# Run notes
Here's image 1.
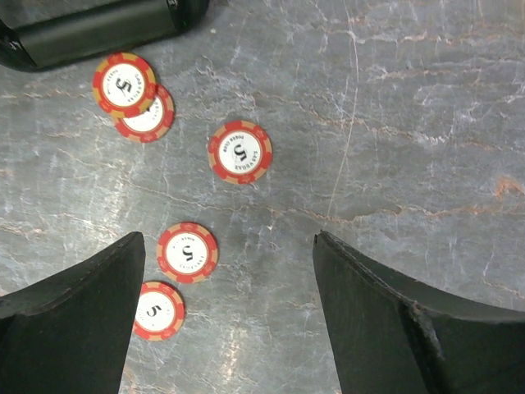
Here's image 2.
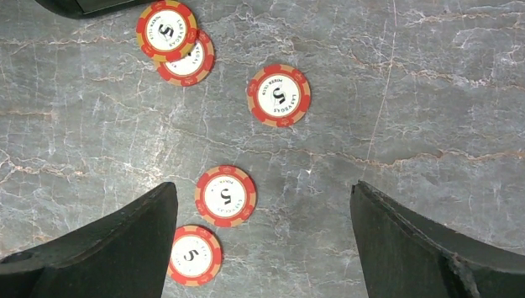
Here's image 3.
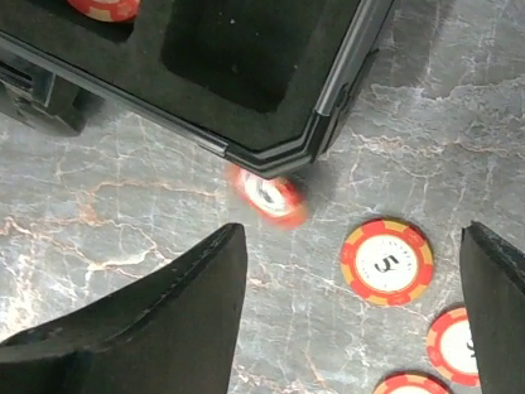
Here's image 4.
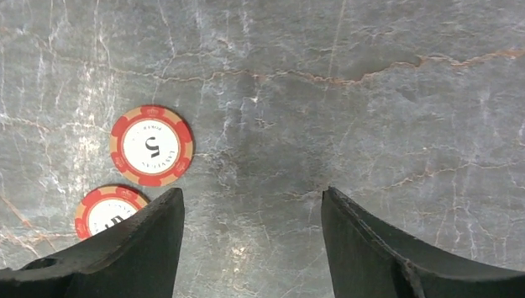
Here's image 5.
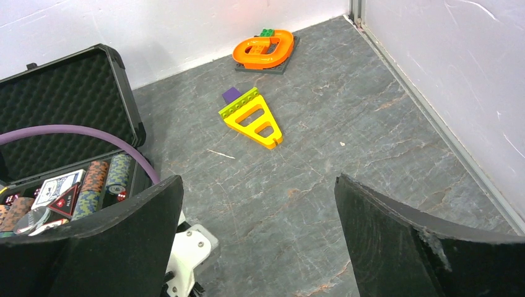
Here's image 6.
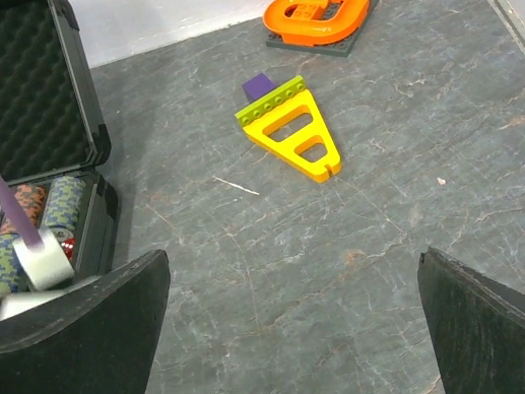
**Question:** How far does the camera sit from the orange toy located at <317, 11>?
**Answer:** That's 62.3 centimeters.

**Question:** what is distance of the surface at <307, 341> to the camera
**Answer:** It's roughly 39.8 centimeters from the lens.

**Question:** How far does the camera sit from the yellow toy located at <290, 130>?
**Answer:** It's about 54.1 centimeters away.

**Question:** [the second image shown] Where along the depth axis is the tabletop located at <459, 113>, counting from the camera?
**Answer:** Its depth is about 22.4 centimeters.

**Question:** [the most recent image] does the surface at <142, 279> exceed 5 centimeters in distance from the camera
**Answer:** yes

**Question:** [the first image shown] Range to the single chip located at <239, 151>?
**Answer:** The depth is 22.3 centimeters.

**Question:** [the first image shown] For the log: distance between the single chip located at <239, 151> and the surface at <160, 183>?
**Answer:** They're about 5.5 centimeters apart.

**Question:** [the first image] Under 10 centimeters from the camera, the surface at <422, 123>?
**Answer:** no

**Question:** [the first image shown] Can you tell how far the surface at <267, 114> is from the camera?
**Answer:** About 22.5 centimeters.

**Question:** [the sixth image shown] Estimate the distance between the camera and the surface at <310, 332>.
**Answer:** 40.2 centimeters from the camera.

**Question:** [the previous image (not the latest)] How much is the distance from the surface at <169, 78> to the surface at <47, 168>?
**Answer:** 35.1 centimeters

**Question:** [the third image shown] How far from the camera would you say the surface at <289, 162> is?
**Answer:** It's 16.9 centimeters away.

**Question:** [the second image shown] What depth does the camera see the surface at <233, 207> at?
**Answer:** It's roughly 23.3 centimeters from the lens.

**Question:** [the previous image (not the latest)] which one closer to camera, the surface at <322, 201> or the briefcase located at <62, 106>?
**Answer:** Going with the surface at <322, 201>.

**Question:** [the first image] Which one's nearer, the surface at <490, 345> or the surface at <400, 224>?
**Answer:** The surface at <490, 345> is closest.

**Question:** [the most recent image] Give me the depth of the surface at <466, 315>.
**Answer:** Looks like 10.3 centimeters.

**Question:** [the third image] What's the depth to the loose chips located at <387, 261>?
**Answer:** Somewhere near 22.8 centimeters.

